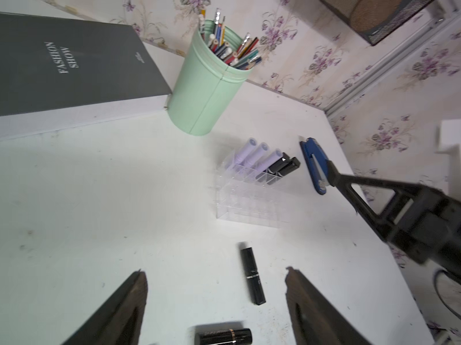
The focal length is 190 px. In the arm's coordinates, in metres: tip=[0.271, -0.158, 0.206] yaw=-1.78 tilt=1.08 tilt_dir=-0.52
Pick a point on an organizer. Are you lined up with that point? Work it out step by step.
Organizer: at (247, 209)
Going straight down, the gripper lands at: (139, 286)
Error right in the picture ≈ 0.176 m
Error up in the picture ≈ 0.123 m
Picture right, in the arm's axes = (cos(yaw), sin(yaw)) = (cos(-1.78), sin(-1.78)) = (-0.208, -0.978)
Picture up, in the arm's axes = (-sin(yaw), cos(yaw)) = (0.978, -0.208)
Move = error right · picture right + error up · picture up = 0.176 · (-0.208, -0.978) + 0.123 · (0.978, -0.208) = (0.084, -0.198) m
Target = tip + move = (0.271, -0.158) + (0.084, -0.198) = (0.355, -0.356) m
Length of the move = √(0.084² + (-0.198)²) = 0.215 m
Lined up (within 0.02 m)? 0.215 ≥ 0.02, so no
